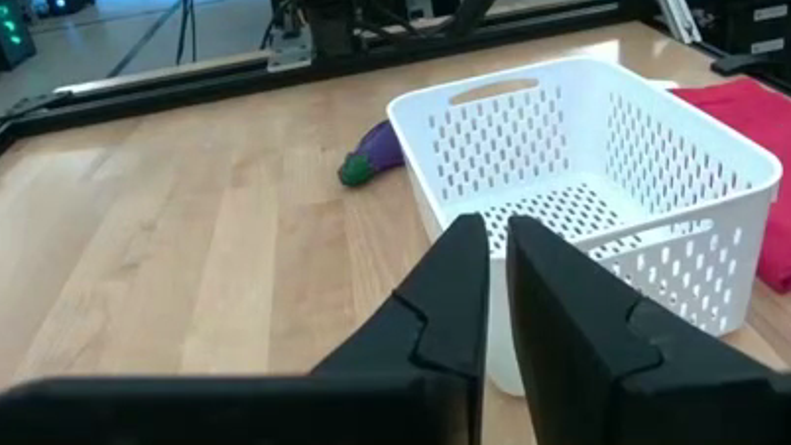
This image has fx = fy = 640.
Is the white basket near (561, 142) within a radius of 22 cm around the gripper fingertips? No.
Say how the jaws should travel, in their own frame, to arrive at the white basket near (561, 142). 7.2 cm to the right, 9.9 cm down, 31.9 cm forward.
